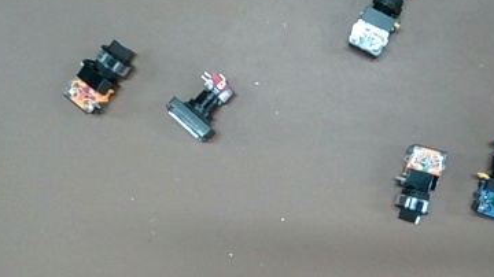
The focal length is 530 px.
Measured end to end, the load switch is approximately 8 cm.
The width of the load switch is 4 cm.
